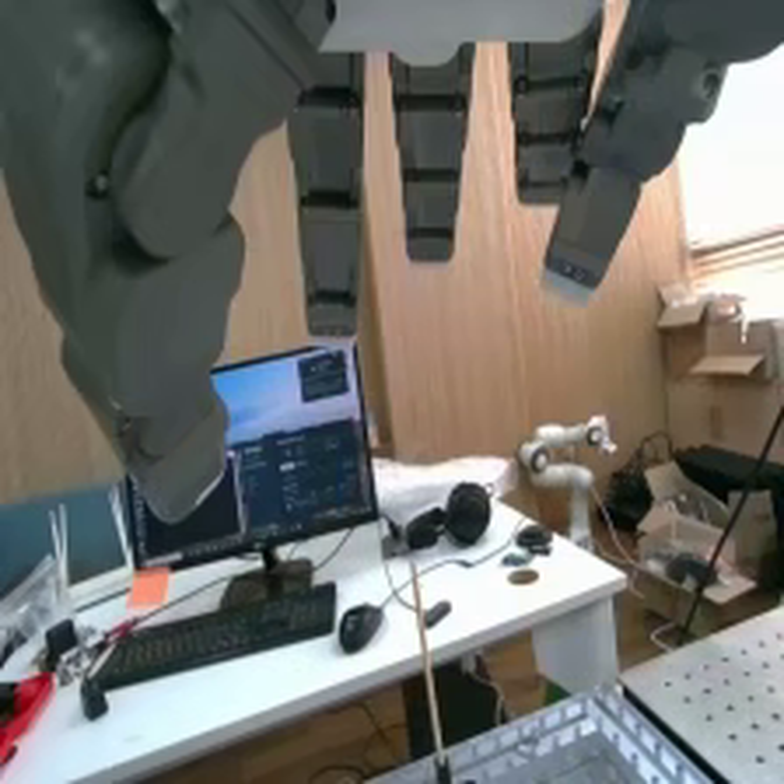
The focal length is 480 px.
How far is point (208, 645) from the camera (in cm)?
89.8
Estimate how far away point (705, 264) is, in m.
3.285
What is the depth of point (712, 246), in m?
3.188
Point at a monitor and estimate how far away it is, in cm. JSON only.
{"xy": [299, 449], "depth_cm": 111.2}
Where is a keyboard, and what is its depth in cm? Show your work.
Position in the image: (215, 638)
Opposite edges: (104, 665), (335, 607)
Apparent size = sqrt((335 - 104)^2 + (665 - 607)^2) = 238 px
True size ≈ 43.9 cm
Distance from the camera = focal length * true size / apparent size = 480 * 43.9 / 238 = 88.5 cm
